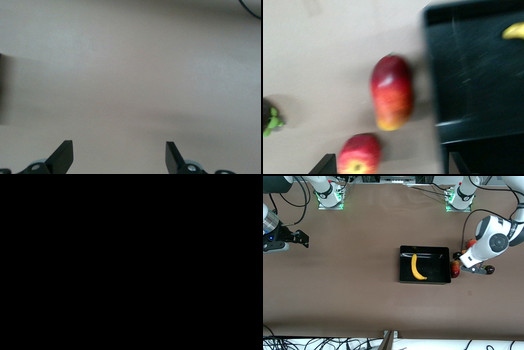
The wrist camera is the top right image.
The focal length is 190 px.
- Work out whether, in its camera frame, the gripper shifts up or down to point straight at the tray at 479,87.
- up
- How much lateral travel brings the tool tip in line with the tray at 479,87?
- right by 13.4cm
- What about the small red-yellow apple at 359,158, within 6cm of the jaw tips? Return a boolean.
- false
